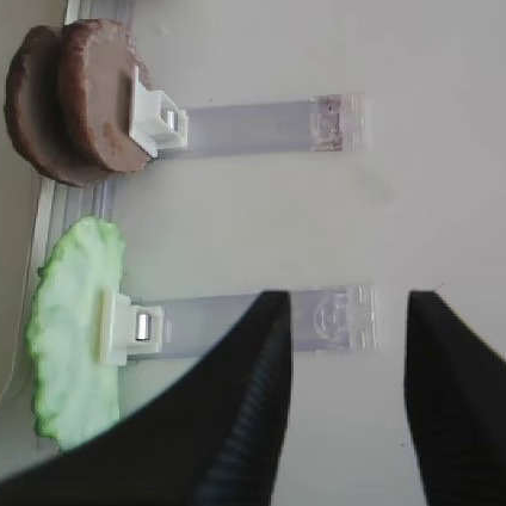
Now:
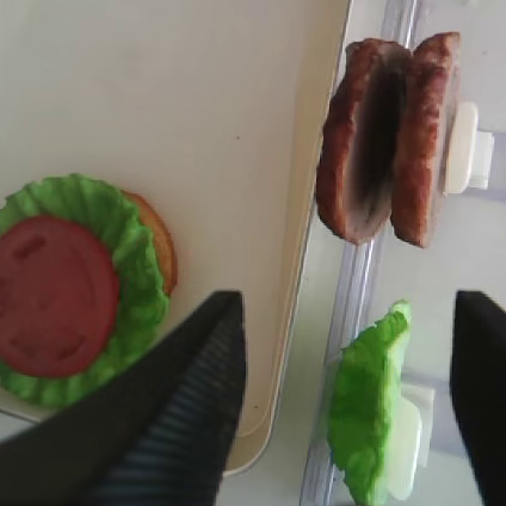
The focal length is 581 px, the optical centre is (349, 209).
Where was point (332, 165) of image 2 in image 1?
[12, 98]
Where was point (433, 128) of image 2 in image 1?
[79, 58]
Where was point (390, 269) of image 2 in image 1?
[122, 225]
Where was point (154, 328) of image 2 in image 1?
out of view
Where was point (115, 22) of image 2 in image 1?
out of view
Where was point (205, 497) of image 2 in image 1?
on the gripper
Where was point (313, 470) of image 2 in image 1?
hidden
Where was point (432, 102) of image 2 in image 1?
[77, 42]
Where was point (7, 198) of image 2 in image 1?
out of view
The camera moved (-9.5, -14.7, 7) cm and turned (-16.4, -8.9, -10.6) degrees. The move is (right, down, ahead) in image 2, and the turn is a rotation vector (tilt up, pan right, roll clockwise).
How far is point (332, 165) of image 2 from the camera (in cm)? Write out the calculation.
In image 1: (12, 98)
Lens distortion: small
Without the rotation = (12, 98) rotated by (16.4, 8.9, 10.6) degrees = (135, -130)
Disparity in y = -130 - 165 = -295 px
Pixels from centre = -130 - 209 = -339 px
Depth = (focal length × move down - pixels from centre × move ahead) / disparity = (581 × (-14.7) - (-339) × 7) / (-295) = (-8540.7 - (-2373)) / (-295) = -6167.7 / (-295) = 20.9 cm
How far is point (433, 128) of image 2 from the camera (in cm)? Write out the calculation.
In image 1: (79, 58)
Lens distortion: small
Without the rotation = (79, 58) rotated by (16.4, 8.9, 10.6) degrees = (204, -169)
Disparity in y = -169 - 128 = -297 px
Pixels from centre = -169 - 209 = -378 px
Depth = (focal length × move down - pixels from centre × move ahead) / disparity = (581 × (-14.7) - (-378) × 7) / (-297) = (-8540.7 - (-2646)) / (-297) = -5894.7 / (-297) = 19.8 cm
